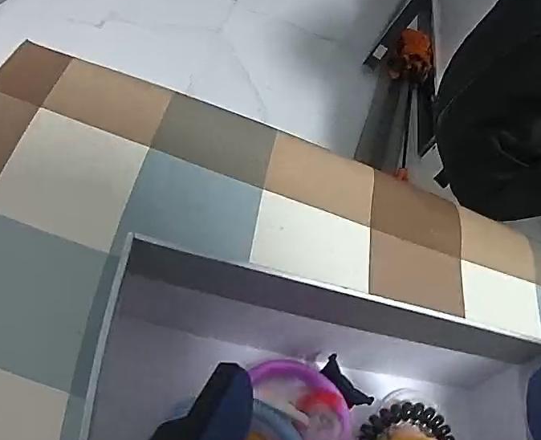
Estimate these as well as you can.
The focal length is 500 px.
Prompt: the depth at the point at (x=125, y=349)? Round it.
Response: The point at (x=125, y=349) sits about 19 centimetres away.

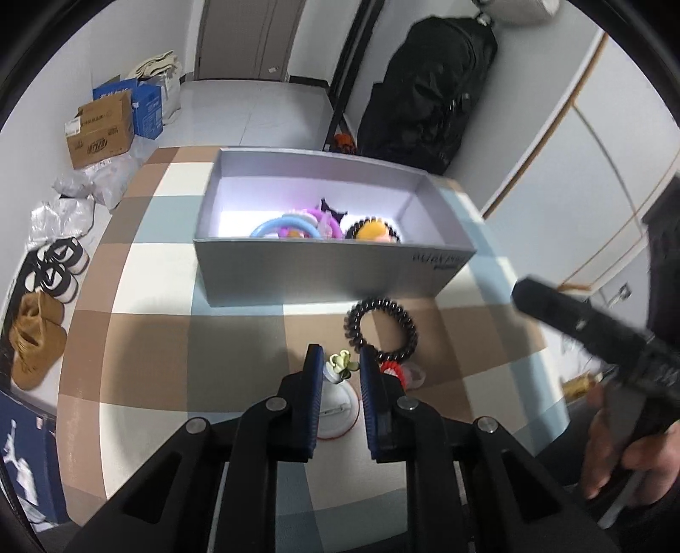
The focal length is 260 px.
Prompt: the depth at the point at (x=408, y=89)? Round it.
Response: The point at (x=408, y=89) sits about 38 centimetres away.

